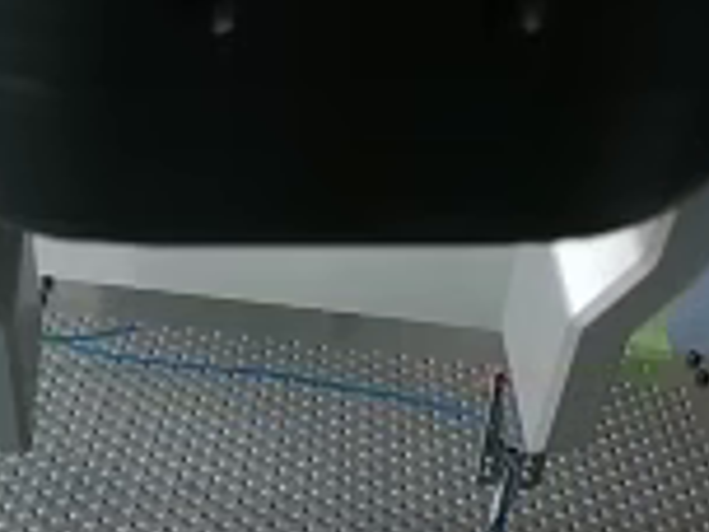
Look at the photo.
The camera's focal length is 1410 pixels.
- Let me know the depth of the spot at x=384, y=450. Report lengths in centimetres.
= 92.9
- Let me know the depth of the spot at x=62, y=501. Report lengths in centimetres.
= 82.3
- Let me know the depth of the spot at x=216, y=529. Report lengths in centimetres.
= 81.9
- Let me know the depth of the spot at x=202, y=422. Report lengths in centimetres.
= 93.0
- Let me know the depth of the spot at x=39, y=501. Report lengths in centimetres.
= 81.9
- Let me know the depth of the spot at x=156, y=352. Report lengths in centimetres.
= 101.4
